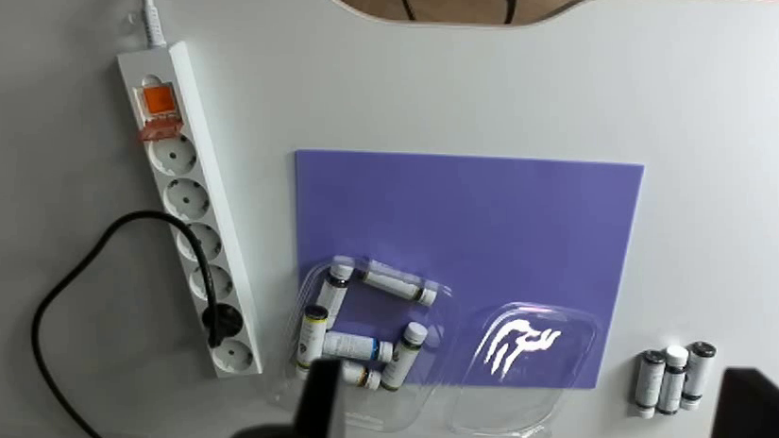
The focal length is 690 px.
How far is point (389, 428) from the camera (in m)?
0.796
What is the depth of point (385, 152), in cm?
63.6
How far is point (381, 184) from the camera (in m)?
0.652
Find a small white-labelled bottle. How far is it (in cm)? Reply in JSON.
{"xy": [344, 345], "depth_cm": 71.4}
